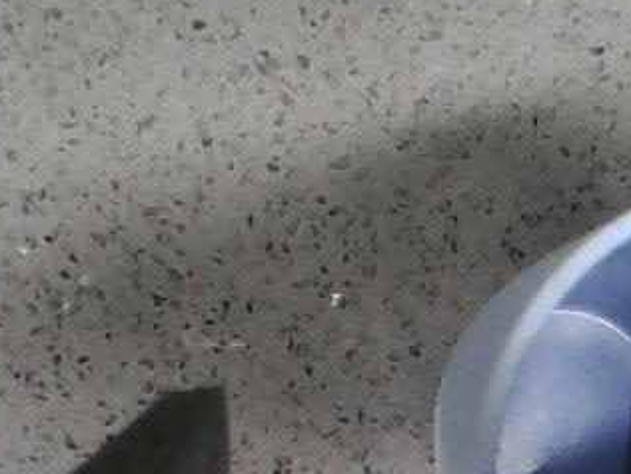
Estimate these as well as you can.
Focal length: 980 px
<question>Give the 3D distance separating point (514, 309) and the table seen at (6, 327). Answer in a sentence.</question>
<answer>Measured point to point, point (514, 309) and the table seen at (6, 327) are 12.9 centimetres apart.</answer>
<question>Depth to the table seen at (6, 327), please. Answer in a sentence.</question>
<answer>The table seen at (6, 327) appears at a camera distance of 22.2 centimetres.</answer>
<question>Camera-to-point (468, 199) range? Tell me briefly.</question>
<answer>In camera coordinates, point (468, 199) has a depth of 22.7 centimetres.</answer>
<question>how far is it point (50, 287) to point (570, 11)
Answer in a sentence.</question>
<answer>The vector from point (50, 287) to point (570, 11) has a length of 13.6 centimetres.</answer>
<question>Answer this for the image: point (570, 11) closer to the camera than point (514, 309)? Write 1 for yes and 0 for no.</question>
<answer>0</answer>
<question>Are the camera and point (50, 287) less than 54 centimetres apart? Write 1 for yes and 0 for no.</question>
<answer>1</answer>
